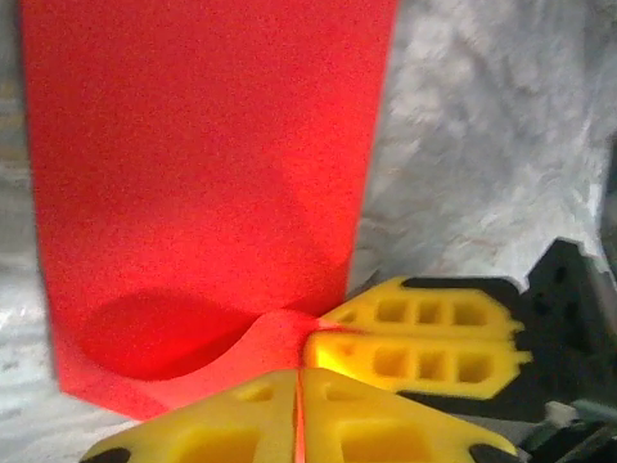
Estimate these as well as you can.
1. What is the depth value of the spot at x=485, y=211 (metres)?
~0.240 metres
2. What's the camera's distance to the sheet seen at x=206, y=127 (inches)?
~4.7 inches
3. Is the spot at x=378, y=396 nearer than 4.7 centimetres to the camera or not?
no
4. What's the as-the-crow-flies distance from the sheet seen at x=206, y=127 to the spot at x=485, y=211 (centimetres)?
~16.3 centimetres
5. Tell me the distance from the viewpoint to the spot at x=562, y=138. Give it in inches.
~10.9 inches
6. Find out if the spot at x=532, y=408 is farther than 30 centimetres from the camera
no
